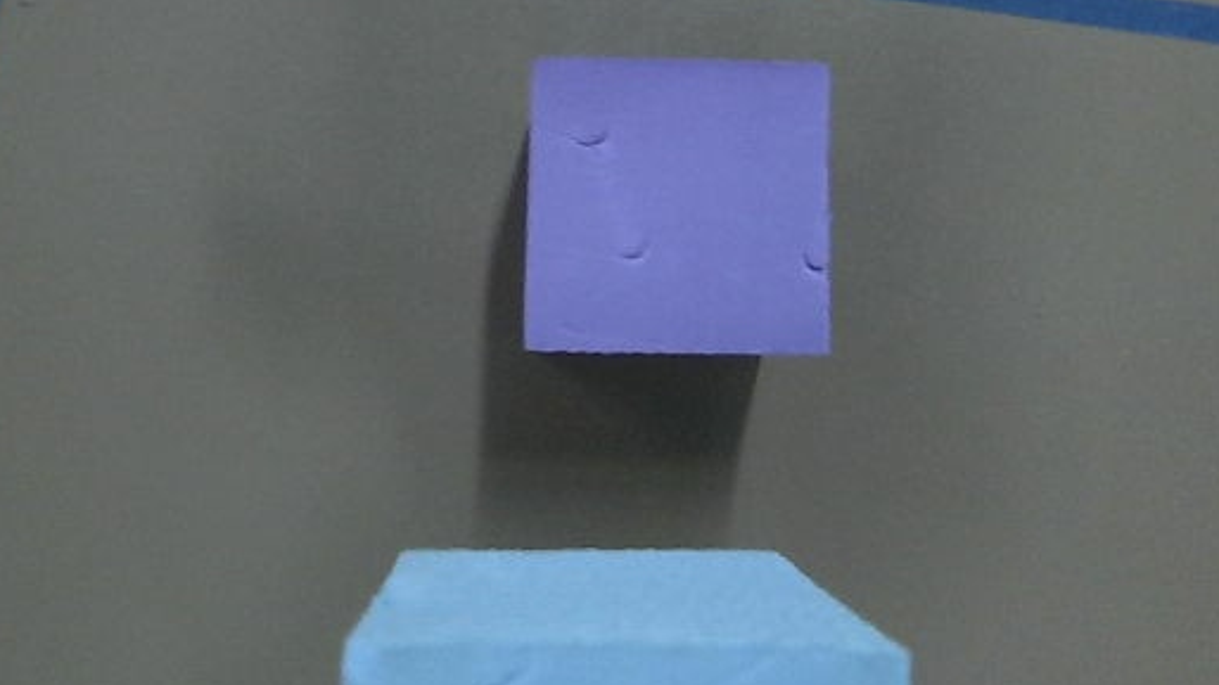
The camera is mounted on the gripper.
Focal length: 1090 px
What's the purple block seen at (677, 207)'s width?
5.7 centimetres
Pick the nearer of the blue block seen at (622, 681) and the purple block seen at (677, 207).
The blue block
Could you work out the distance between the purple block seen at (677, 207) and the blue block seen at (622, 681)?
10.7 centimetres
